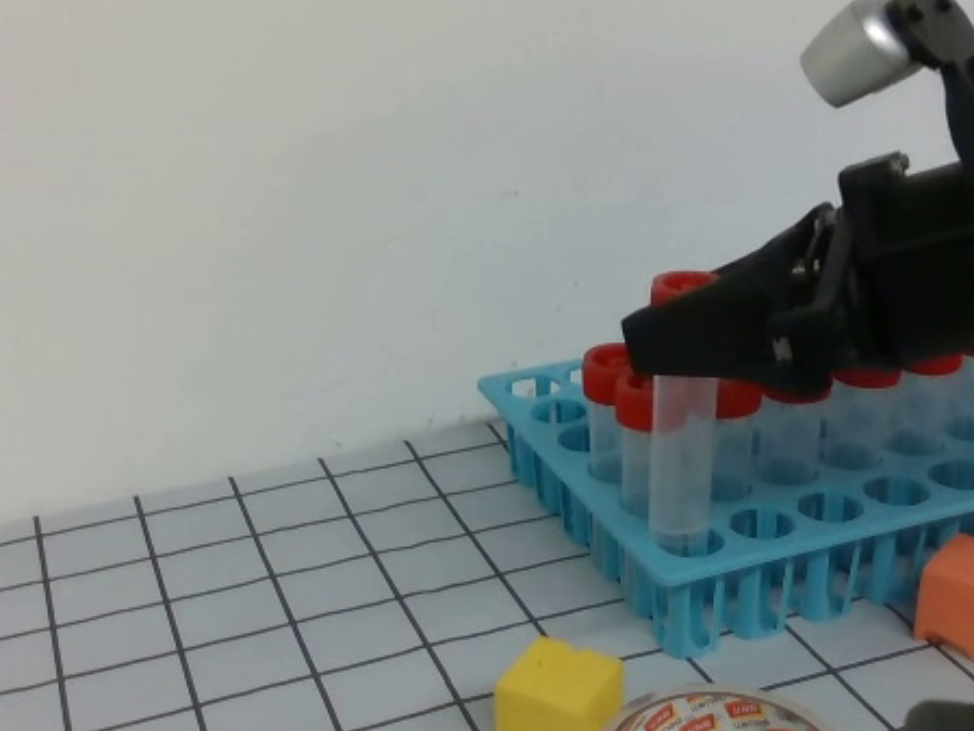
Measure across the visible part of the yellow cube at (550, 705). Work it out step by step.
Actual span ≈ 3.9 cm
Opposite edges: (498, 686), (602, 725)
Span in the image = √((602 - 498)² + (725 - 686)²) = 111 px
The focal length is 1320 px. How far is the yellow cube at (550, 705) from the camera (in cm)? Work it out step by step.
Depth = focal length · actual span / span in the image = 1320 · 3.9 / 111 = 46.4 cm
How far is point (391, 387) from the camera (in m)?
0.705
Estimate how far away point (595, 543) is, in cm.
59.3
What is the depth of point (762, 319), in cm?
42.7
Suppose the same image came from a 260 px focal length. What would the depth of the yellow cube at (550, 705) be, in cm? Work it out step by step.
Depth = focal length · actual span / span in the image = 260 · 3.9 / 111 = 9.1 cm
